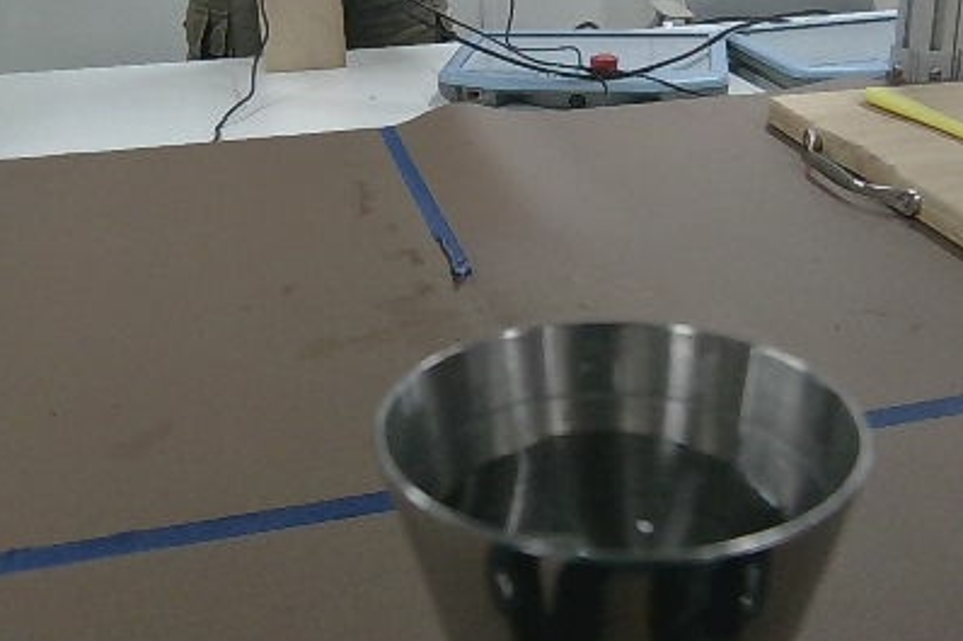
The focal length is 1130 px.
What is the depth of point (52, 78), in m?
1.296
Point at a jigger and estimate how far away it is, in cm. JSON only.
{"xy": [596, 557], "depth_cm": 16.7}
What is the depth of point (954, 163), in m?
0.587
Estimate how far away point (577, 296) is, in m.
0.486
